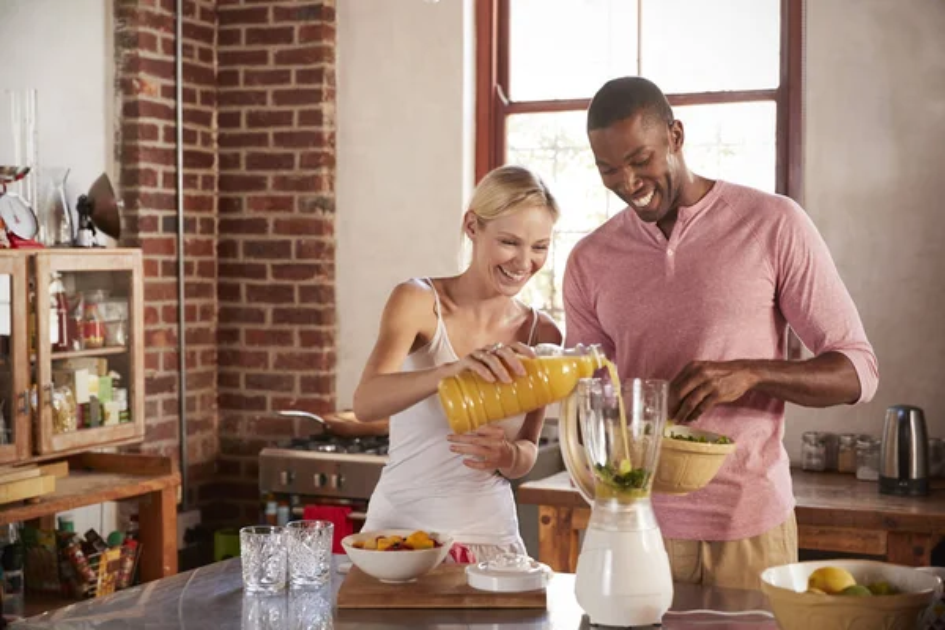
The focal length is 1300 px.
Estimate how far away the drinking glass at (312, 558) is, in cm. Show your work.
Opposite edges: (309, 520), (309, 589)
True size ≈ 11.4 cm
Size in pixels = 589 - 520 = 69 px
Depth = focal length * true size / size in pixels = 1300 * 11.4 / 69 = 214.8 cm
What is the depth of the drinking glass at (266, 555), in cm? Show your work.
Opposite edges: (263, 525), (263, 594)
True size ≈ 11.3 cm
Size in pixels = 594 - 525 = 69 px
Depth = focal length * true size / size in pixels = 1300 * 11.3 / 69 = 212.9 cm
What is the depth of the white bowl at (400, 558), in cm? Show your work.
Opposite edges: (342, 544), (452, 544)
True size ≈ 17.9 cm
Size in pixels = 452 - 342 = 110 px
Depth = focal length * true size / size in pixels = 1300 * 17.9 / 110 = 211.5 cm
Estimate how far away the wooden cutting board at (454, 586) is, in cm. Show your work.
Opposite edges: (338, 590), (545, 590)
True size ≈ 32.7 cm
Size in pixels = 545 - 338 = 207 px
Depth = focal length * true size / size in pixels = 1300 * 32.7 / 207 = 205.4 cm
